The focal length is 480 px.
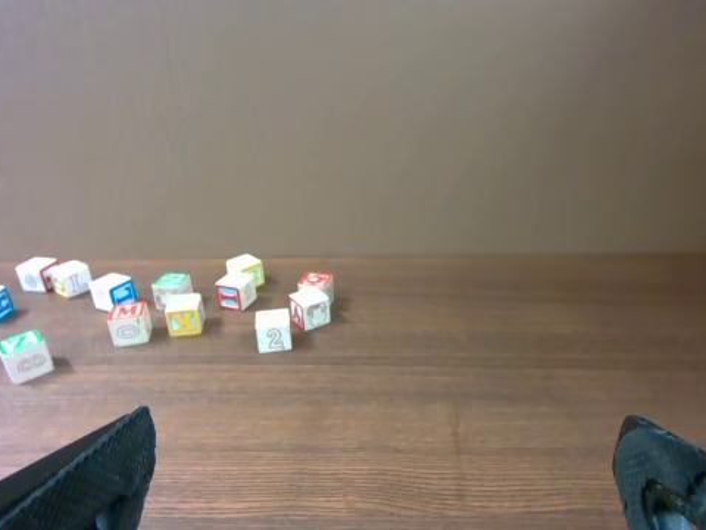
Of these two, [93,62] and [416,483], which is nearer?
[416,483]

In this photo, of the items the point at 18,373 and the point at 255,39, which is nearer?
the point at 18,373

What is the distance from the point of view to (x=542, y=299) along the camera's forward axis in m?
0.514

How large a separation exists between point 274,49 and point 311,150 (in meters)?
0.118

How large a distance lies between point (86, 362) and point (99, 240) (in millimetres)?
252

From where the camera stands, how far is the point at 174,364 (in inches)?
17.06

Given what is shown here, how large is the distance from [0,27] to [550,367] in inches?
26.21

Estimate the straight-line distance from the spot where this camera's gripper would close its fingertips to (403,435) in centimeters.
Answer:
26.7

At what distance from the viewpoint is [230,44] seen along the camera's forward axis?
1.759ft

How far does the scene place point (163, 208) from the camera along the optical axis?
621 millimetres

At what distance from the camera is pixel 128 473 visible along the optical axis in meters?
0.088

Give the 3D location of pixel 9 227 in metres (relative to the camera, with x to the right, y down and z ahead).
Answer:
(-0.439, -0.048, 0.638)

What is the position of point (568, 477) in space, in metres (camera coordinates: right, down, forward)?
(0.142, 0.140, 0.302)

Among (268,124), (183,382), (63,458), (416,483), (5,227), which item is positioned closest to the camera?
(63,458)

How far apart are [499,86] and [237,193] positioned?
13.47 inches

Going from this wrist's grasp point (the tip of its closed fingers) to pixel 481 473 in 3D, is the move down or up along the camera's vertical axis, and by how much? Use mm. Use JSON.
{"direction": "down", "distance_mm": 103}

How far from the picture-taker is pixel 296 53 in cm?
53.7

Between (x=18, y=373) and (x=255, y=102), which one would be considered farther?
(x=255, y=102)

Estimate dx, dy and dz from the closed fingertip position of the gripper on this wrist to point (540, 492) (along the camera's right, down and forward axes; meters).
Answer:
(0.113, 0.110, 0.200)

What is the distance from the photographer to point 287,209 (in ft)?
2.022

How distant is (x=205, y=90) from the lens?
558 millimetres

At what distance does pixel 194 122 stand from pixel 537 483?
0.514m

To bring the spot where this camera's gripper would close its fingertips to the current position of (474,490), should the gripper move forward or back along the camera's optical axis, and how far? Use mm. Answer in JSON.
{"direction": "forward", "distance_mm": 204}

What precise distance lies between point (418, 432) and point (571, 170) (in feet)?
1.329

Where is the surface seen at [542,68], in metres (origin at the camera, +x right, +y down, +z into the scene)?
(0.218, -0.226, 0.532)

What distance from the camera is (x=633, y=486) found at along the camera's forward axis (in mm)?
85

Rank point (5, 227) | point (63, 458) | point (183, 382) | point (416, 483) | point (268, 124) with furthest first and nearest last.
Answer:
point (5, 227) > point (268, 124) > point (183, 382) > point (416, 483) > point (63, 458)
